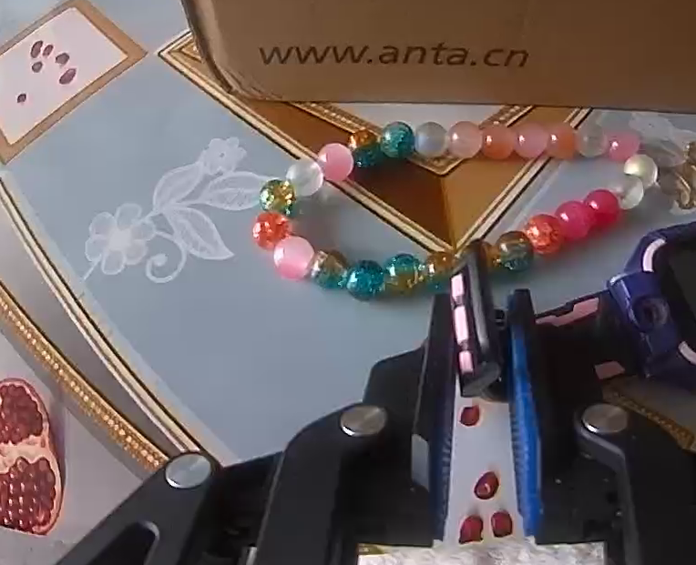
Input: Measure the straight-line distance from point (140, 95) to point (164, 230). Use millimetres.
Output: 58
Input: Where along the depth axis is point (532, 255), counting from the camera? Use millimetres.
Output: 139
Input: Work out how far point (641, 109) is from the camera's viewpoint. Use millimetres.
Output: 161
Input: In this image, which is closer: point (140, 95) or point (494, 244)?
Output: point (494, 244)
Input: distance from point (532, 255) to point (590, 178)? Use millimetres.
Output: 35
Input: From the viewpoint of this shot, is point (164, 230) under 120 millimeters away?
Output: No.
